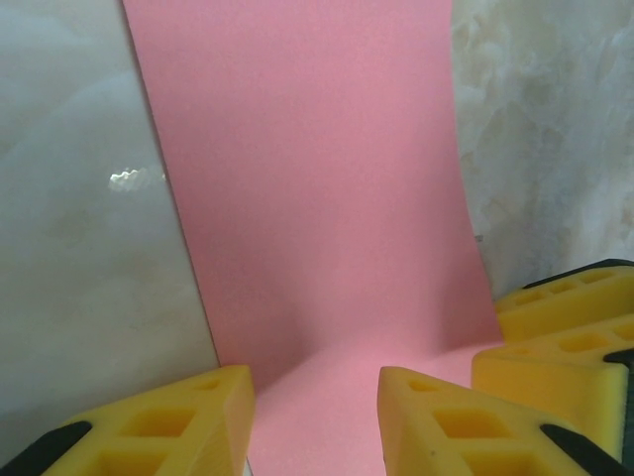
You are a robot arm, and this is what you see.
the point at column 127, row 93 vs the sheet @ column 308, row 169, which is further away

The sheet @ column 308, row 169.

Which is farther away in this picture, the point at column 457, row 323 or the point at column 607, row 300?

The point at column 457, row 323.

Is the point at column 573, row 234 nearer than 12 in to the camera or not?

Yep.

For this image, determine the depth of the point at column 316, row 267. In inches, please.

4.0 in.

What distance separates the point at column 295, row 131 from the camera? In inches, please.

3.7 in.

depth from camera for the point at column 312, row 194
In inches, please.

3.9 in.

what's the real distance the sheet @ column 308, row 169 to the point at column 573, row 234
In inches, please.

6.6 in.

